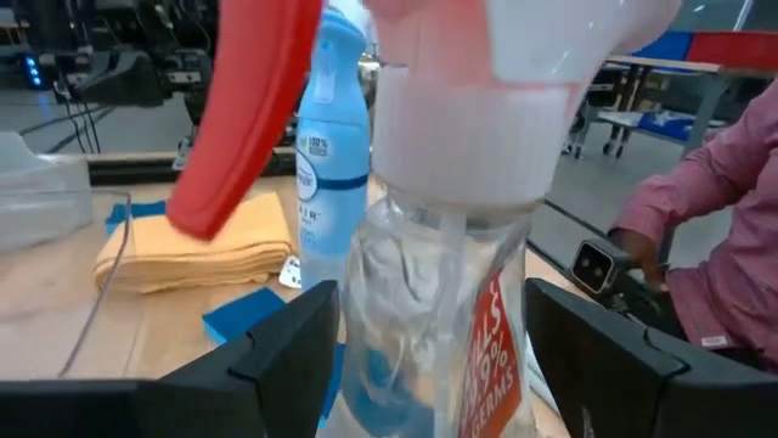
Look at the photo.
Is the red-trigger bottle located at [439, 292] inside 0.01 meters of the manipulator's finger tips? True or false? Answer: false
